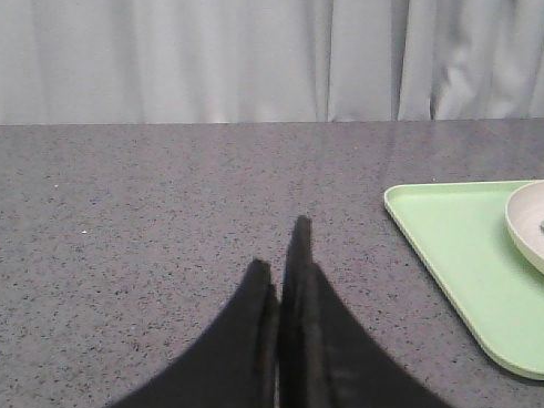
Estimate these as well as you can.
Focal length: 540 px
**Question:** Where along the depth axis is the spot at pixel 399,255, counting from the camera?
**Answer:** 484 mm

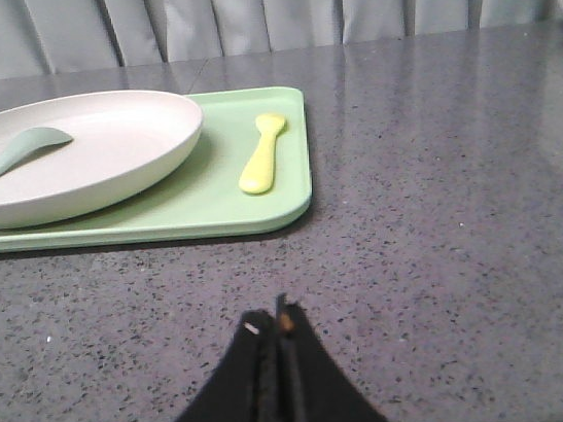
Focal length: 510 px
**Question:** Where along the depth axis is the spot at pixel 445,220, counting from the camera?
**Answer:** 290 mm

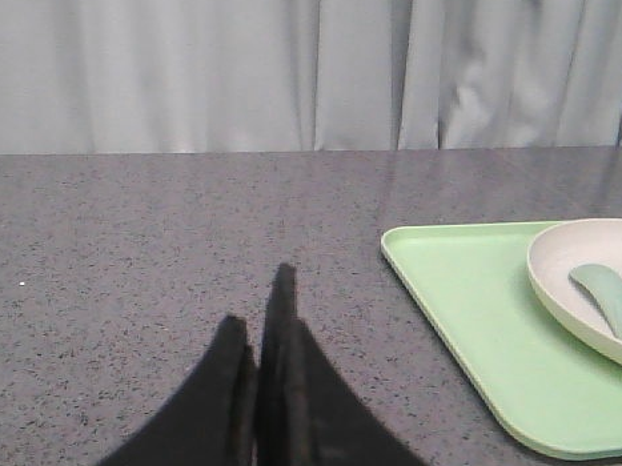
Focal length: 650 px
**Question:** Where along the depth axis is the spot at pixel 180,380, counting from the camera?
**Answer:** 405 mm

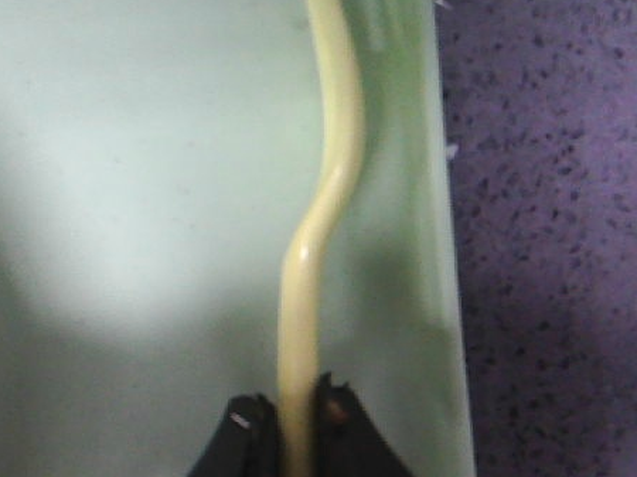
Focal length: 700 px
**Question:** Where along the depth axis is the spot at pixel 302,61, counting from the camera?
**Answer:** 131 mm

